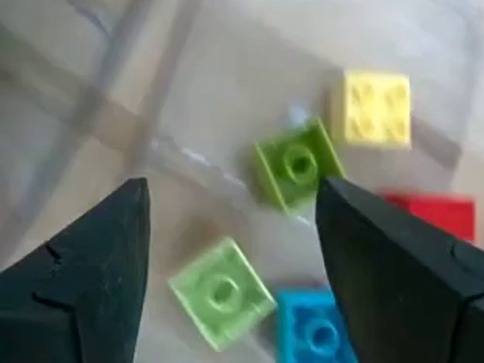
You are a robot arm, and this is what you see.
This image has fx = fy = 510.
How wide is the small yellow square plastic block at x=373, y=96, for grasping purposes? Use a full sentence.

The breadth of the small yellow square plastic block at x=373, y=96 is about 3.7 centimetres.

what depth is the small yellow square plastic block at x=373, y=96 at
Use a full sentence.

The depth of the small yellow square plastic block at x=373, y=96 is 23.7 centimetres.

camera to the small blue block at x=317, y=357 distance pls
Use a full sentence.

Looking through the camera, the small blue block at x=317, y=357 is about 21.5 centimetres away.

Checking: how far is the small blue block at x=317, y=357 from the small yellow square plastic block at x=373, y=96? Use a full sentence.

Between the small blue block at x=317, y=357 and the small yellow square plastic block at x=373, y=96, the distance is 11.8 centimetres.

